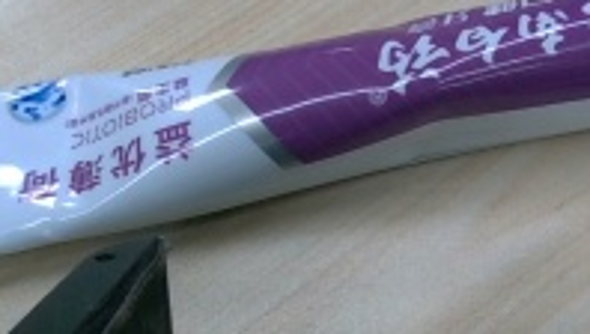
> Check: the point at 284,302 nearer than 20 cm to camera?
yes
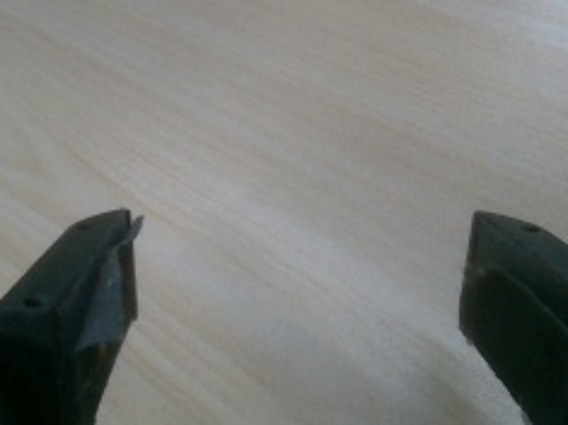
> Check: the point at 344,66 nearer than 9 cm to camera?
no
